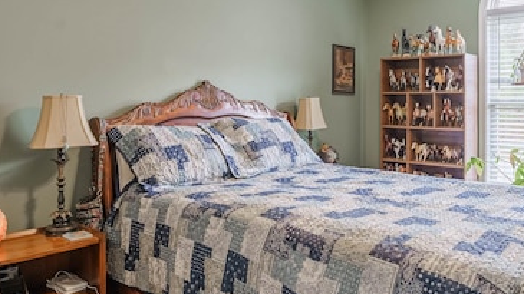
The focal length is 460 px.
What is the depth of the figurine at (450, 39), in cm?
423.4
